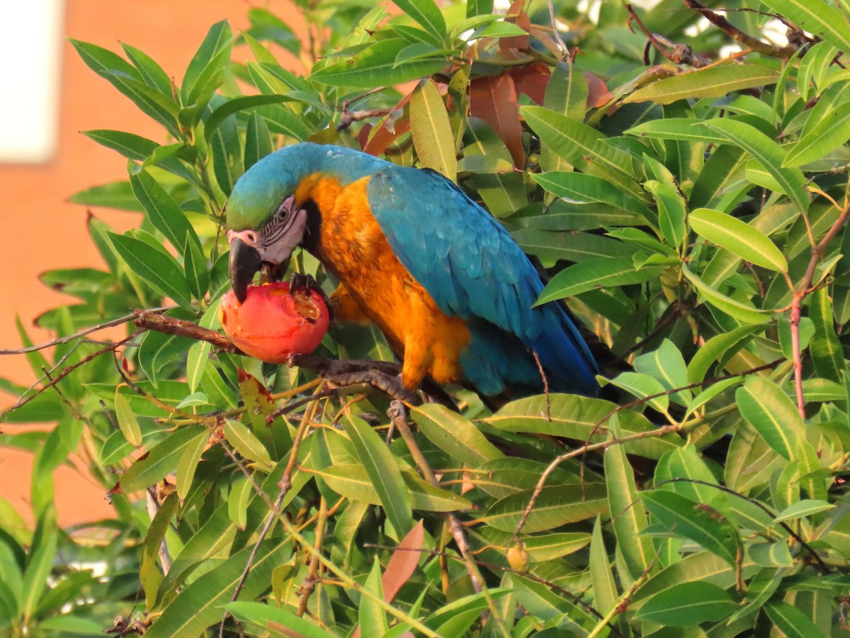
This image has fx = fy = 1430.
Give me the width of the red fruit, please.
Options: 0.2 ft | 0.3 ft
0.3 ft
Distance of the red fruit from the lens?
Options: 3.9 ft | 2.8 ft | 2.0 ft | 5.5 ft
3.9 ft
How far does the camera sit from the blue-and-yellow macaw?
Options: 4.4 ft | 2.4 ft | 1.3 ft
4.4 ft
